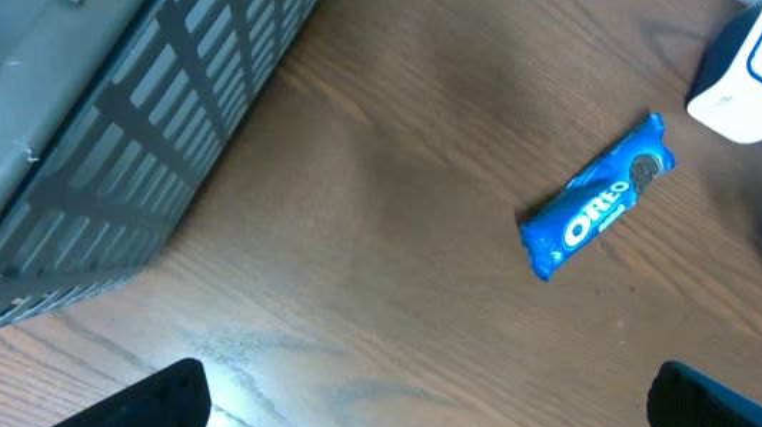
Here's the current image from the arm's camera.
(1) Estimate the left/right move needed to align the gripper with the pack. [cm] Reply in plain English.
Solution: I'd say 15.3 cm to the right.
(2) Along the tool's pointing axis, how far past the tip is the pack (cm)? Reply in plain English.
Solution: The pack is 30.8 cm ahead.
